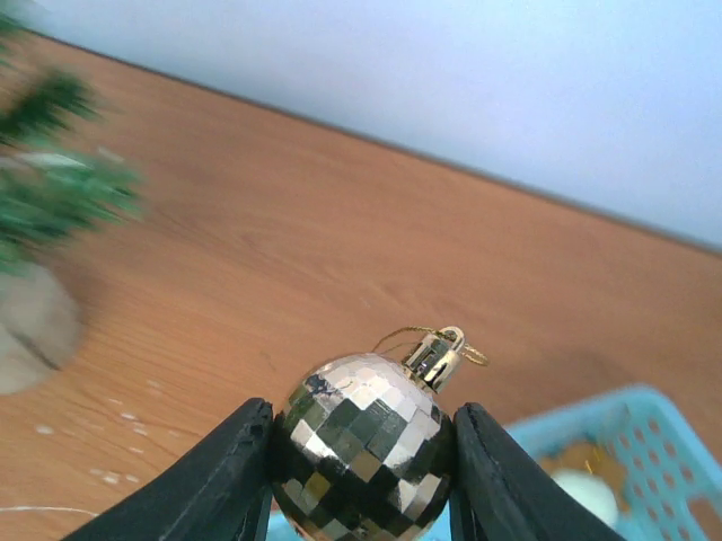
- Does a band rising from the image's bottom edge touch the ball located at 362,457 before it touches the gold cap located at 432,361?
- Yes
- Which of the ball or the gold cap located at 432,361 would a wiper moving downward from the image's top border reach sooner?
- The gold cap
